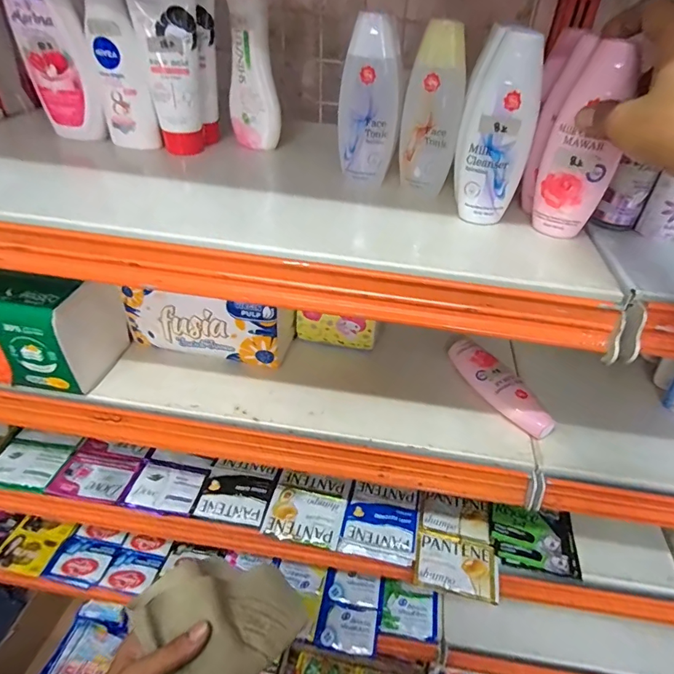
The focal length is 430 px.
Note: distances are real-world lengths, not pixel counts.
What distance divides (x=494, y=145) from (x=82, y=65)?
39.1 centimetres

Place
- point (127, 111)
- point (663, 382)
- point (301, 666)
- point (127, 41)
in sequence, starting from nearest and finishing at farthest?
point (127, 41) < point (127, 111) < point (663, 382) < point (301, 666)

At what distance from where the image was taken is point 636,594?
1.729 ft

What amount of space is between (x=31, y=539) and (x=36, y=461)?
348 mm

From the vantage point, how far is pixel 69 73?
1.387ft

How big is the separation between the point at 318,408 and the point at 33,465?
1.457 ft

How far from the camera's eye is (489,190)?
0.331m

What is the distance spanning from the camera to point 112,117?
17.05 inches

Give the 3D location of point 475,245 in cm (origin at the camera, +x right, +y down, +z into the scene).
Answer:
(12.7, -8.5, 38.3)

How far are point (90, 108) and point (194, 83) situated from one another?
0.373ft

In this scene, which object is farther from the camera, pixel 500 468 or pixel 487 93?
pixel 500 468

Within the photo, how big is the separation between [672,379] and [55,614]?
1511 millimetres

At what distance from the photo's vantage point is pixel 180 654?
14.17 inches

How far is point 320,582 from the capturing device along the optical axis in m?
0.795

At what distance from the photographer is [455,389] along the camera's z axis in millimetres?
515

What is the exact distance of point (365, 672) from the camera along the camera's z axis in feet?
3.453

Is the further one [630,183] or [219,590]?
[219,590]

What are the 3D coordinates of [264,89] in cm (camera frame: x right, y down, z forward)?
(-7.3, -25.2, 43.1)

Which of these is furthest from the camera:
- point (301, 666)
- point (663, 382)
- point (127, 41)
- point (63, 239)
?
point (301, 666)

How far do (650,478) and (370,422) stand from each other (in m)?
0.267

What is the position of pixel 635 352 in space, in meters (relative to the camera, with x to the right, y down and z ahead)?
(0.198, 0.010, 0.274)

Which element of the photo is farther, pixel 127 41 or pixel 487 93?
pixel 127 41

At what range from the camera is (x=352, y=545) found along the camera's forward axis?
21.44 inches
